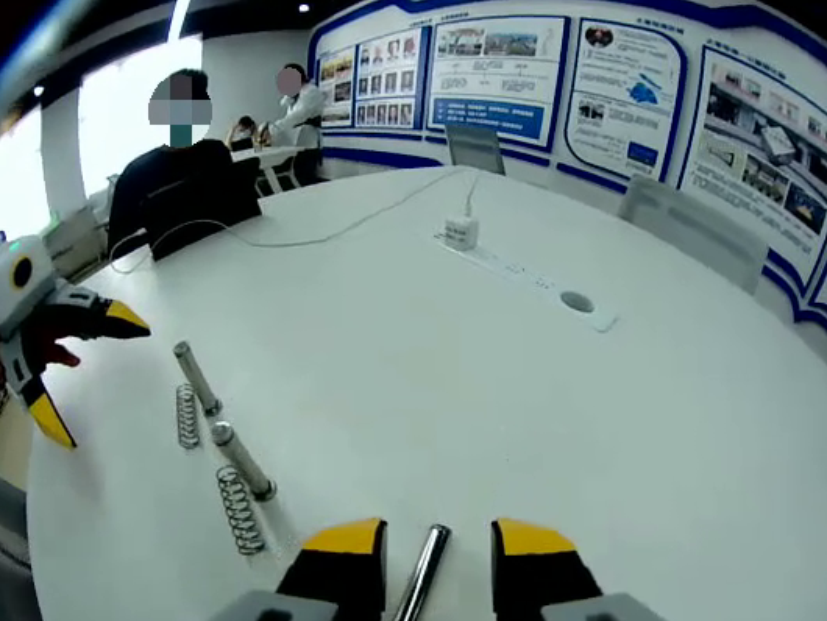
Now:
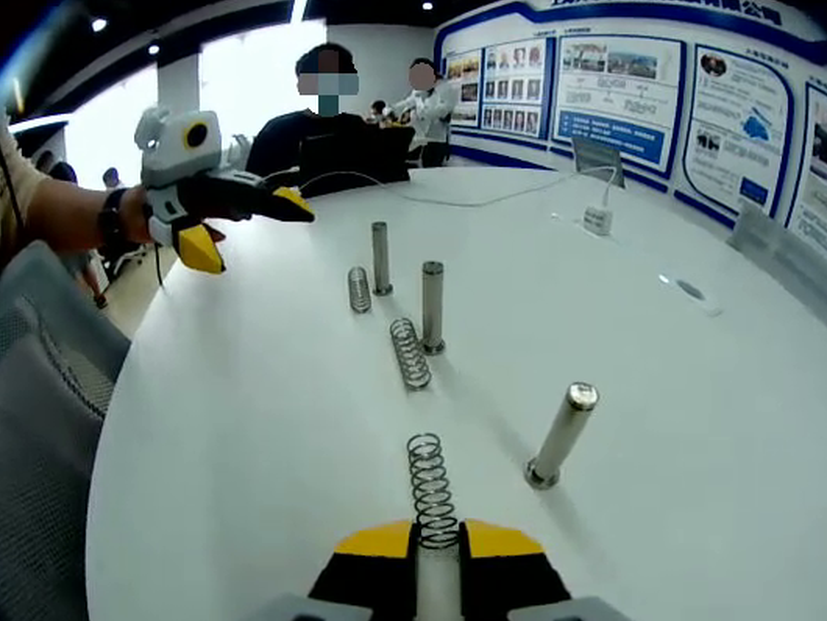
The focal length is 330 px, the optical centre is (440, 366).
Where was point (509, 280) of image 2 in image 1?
[348, 356]
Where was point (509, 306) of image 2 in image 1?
[346, 402]
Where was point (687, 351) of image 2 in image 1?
[573, 403]
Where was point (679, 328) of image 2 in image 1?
[563, 368]
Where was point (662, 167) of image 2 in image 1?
[542, 142]
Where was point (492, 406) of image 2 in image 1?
hidden
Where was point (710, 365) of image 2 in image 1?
[604, 413]
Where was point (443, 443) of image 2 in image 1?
hidden
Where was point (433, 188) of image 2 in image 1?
[283, 222]
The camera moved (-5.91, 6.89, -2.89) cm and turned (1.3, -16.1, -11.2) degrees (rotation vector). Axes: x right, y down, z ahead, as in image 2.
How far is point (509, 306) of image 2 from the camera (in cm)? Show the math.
Match in image 1: (346, 402)
Lens distortion: small
Without the rotation = (346, 402) rotated by (-1.3, 16.1, 11.2) degrees = (435, 399)
Disparity in y = 399 − 306 = 93 px
Pixels from centre = 399 − 366 = 33 px
Depth = (focal length × move down − pixels from centre × move ahead) ÷ disparity = (330 × 6.89 − 33 × (-2.89)) ÷ 93 = (2273.7 − (-95.37)) ÷ 93 = 2369.07 ÷ 93 = 25.5 cm
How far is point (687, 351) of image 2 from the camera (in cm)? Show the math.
Match in image 1: (573, 403)
Lens distortion: too large to triangulate
Estimated depth ≈ 22.1 cm
